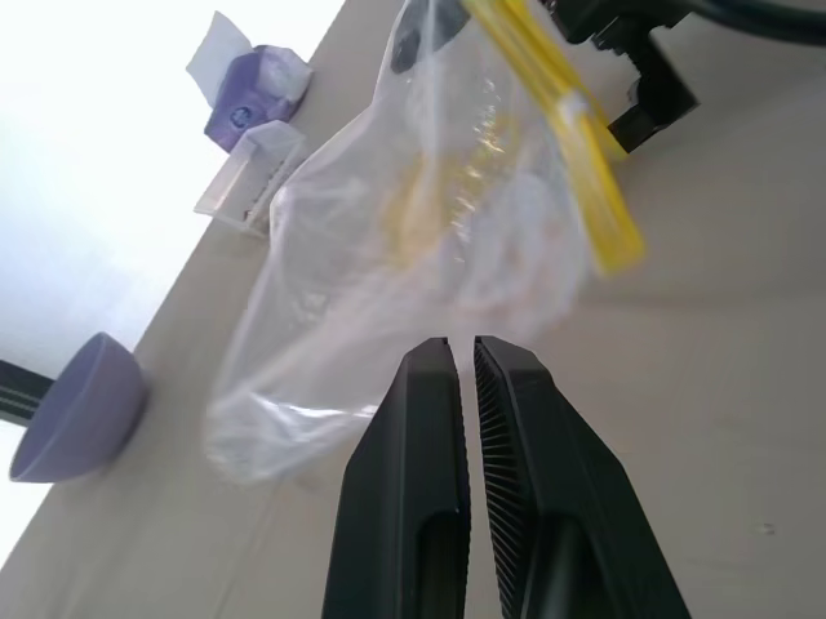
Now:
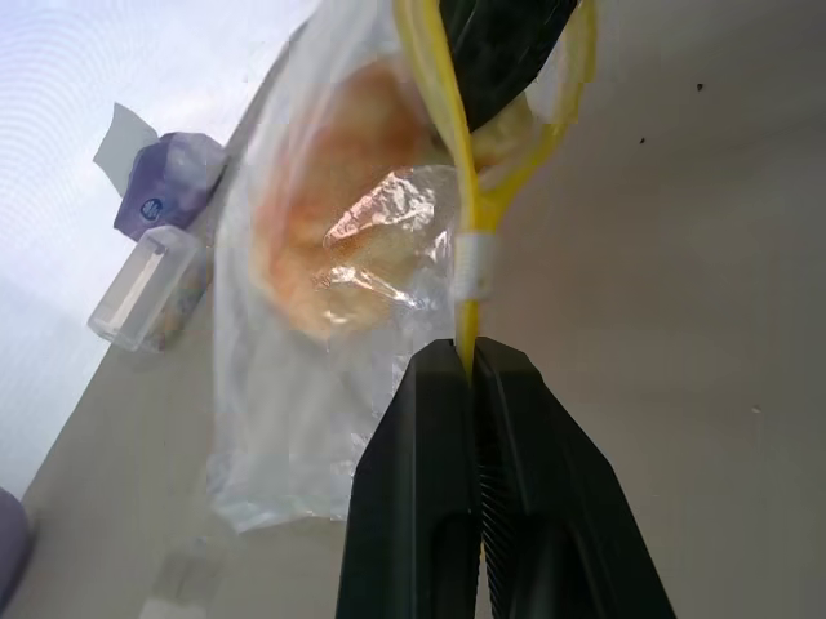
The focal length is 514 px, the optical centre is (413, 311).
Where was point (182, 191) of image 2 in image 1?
[271, 101]
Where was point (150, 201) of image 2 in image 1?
[240, 110]
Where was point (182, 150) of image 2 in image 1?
[273, 61]
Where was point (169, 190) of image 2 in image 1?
[259, 99]
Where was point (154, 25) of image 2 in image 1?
out of view
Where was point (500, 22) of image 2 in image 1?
out of view
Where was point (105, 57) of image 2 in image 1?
out of view
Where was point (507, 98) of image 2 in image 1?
out of view
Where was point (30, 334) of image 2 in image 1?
[116, 236]
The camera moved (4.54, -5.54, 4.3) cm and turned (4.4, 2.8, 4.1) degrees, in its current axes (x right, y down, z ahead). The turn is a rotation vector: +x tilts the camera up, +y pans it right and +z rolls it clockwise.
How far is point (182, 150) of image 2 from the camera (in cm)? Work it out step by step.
In image 1: (273, 61)
Lens distortion: small
Without the rotation = (273, 61) rotated by (-4.4, -2.8, -4.1) degrees = (235, 116)
Disparity in x = 235 - 182 = 53 px
Pixels from centre = 235 - 413 = -178 px
Depth = (focal length · move right - pixels from centre · move ahead) / disparity = (514 · 4.54 - (-178) · 4.3) / 53 = (2333.56 - (-765.4)) / 53 = 3098.96 / 53 = 58.5 cm
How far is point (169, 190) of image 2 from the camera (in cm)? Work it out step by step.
In image 1: (259, 99)
Lens distortion: small
Without the rotation = (259, 99) rotated by (-4.4, -2.8, -4.1) degrees = (223, 153)
Disparity in x = 223 - 169 = 54 px
Pixels from centre = 223 - 413 = -190 px
Depth = (focal length · move right - pixels from centre · move ahead) / disparity = (514 · 4.54 - (-190) · 4.3) / 54 = (2333.56 - (-817)) / 54 = 3150.56 / 54 = 58.3 cm
